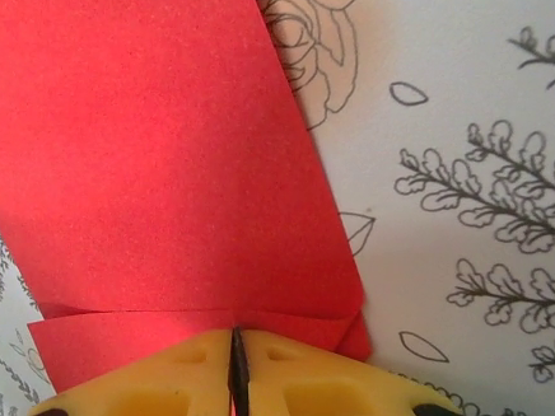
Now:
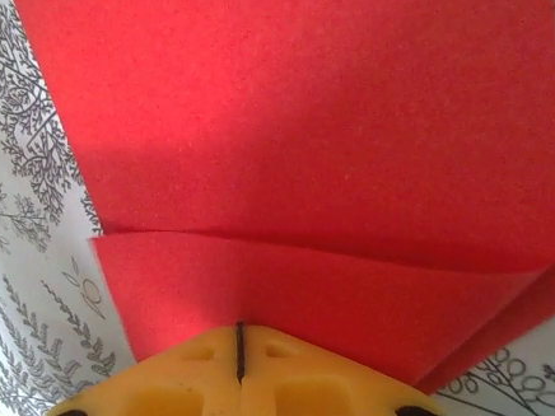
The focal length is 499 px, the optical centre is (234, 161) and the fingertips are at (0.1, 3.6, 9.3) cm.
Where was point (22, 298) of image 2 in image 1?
out of view
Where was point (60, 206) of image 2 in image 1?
[1, 284]
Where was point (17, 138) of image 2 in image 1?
out of view
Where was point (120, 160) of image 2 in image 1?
[44, 244]
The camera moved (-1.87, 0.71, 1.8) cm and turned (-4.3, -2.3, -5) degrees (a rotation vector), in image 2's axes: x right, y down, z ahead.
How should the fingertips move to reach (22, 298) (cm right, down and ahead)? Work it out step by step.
Match in image 1: out of view, so can't triangulate
Depth by eye ≈ 16.9 cm
Right of the camera = (x - centre x) * depth / focal length = (22 - 234) * 16.9 / 499 = -7.2 cm
Down from the camera = (y - centre y) * depth / focal length = (298 - 161) * 16.9 / 499 = 4.6 cm
Offset = (right, down, depth) - fingertips = (-7.2, 4.6, 16.9) - (0.1, 3.6, 9.3) = (-7.3, 1.0, 7.6) cm
If I closed now, would that point be between the fingertips? no
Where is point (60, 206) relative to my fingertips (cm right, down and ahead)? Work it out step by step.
Match in image 1: (1, 284)
Lens distortion: small
Without the rotation = (1, 284) rotated by (4.3, 2.3, 5) degrees = (20, 224)
Parallax in x = 20 - 60 = -40 px
Pixels from centre = 20 - 234 = -214 px
Depth = (focal length * move right - pixels from centre * move ahead) / parallax = (499 * (-1.87) - (-214) * 1.8) / (-40) = (-933.13 - (-385.2)) / (-40) = -547.93 / (-40) = 13.7 cm
Right of the camera = (x - centre x) * depth / focal length = (60 - 234) * 13.7 / 499 = -4.8 cm
Down from the camera = (y - centre y) * depth / focal length = (206 - 161) * 13.7 / 499 = 1.2 cm
Offset = (right, down, depth) - fingertips = (-4.8, 1.2, 13.7) - (0.1, 3.6, 9.3) = (-4.9, -2.4, 4.4) cm
If I closed now, would that point be between the fingertips? no
